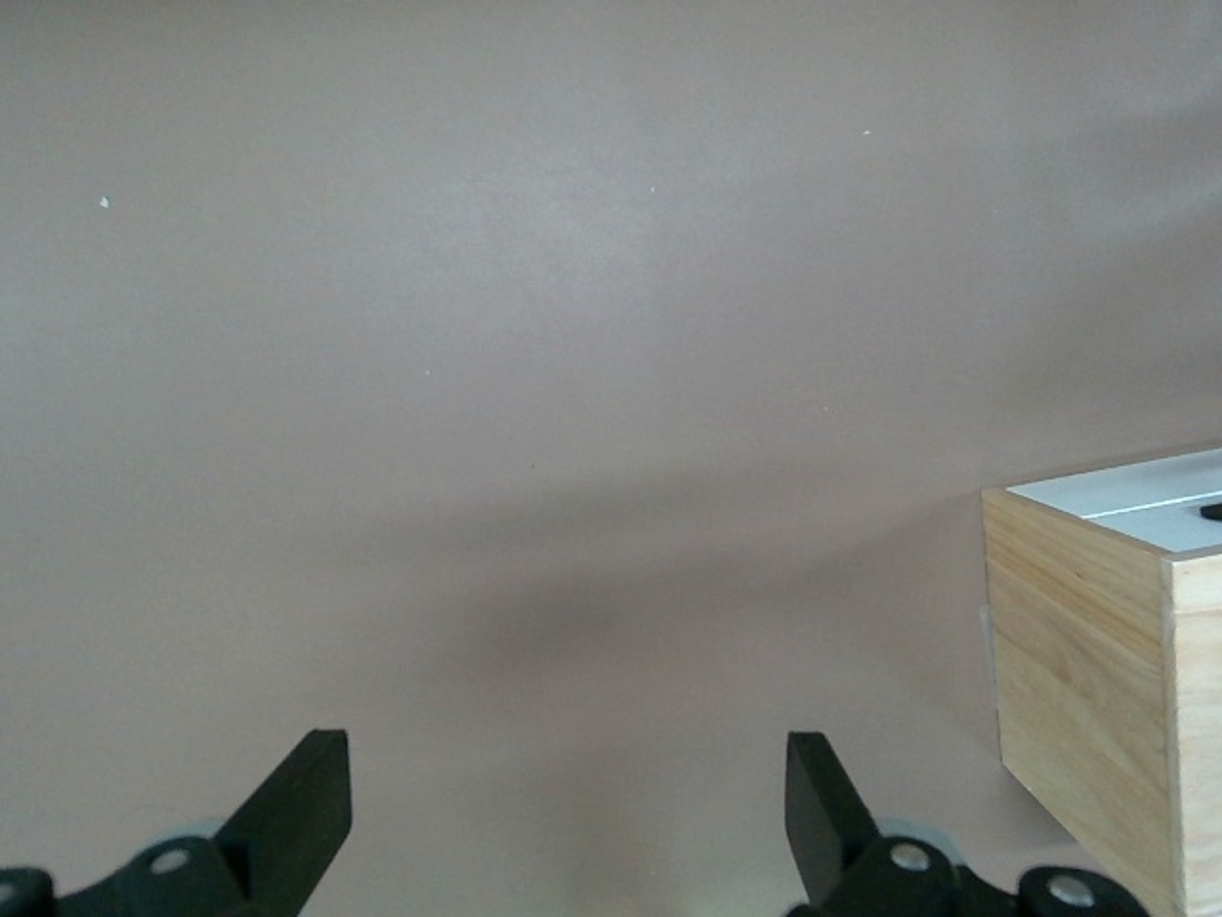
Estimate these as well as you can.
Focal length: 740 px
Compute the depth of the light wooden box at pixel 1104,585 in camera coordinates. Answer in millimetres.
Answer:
484 mm
